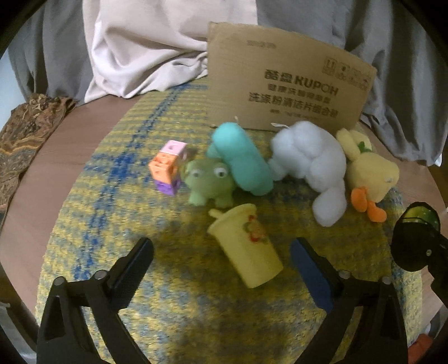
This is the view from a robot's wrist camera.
camera depth of the white plush at (307, 152):
146 mm.
d(the white plush at (307, 152), the yellow cup at (245, 242)):
102 mm.
closer to viewer the teal plush at (232, 146) vs the cardboard box:
The teal plush.
width of the yellow cup:
33 mm.
